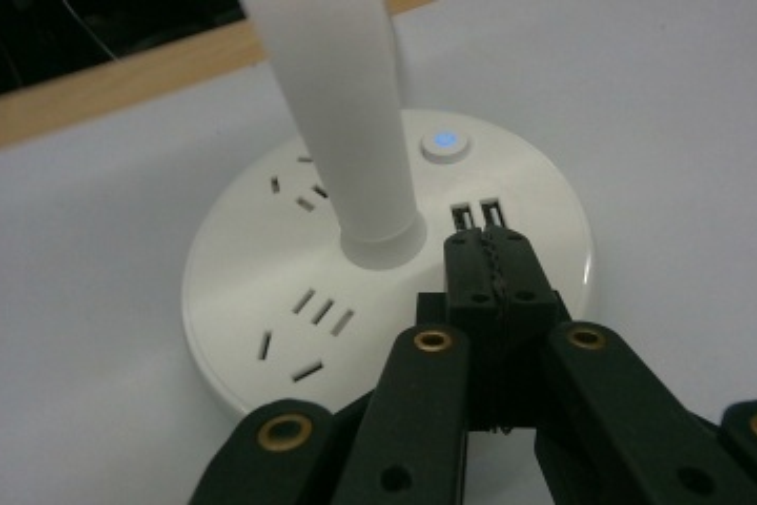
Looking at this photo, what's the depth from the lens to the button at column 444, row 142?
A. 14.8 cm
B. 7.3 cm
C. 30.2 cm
A.
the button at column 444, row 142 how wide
1.5 cm
